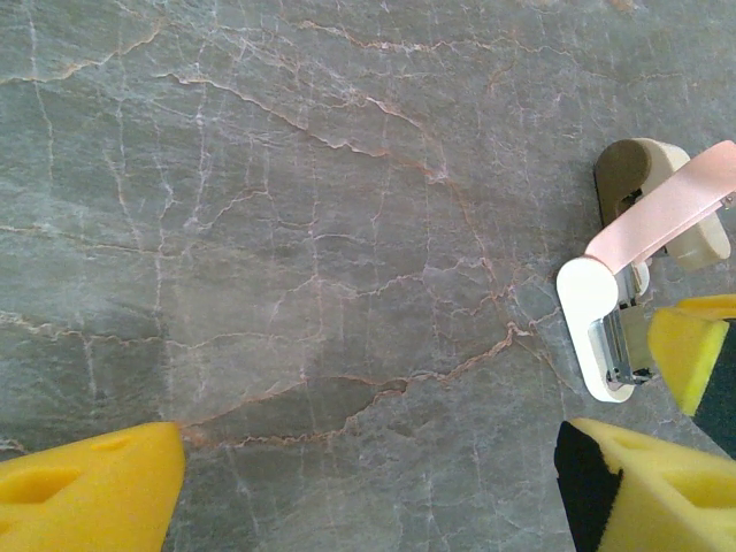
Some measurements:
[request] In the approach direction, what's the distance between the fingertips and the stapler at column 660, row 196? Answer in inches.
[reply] About 3.5 inches along the axis.
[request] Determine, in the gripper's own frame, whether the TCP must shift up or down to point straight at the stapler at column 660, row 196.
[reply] You'd move up.
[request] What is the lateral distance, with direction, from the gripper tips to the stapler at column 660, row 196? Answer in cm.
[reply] Maybe 10.4 centimetres to the right.
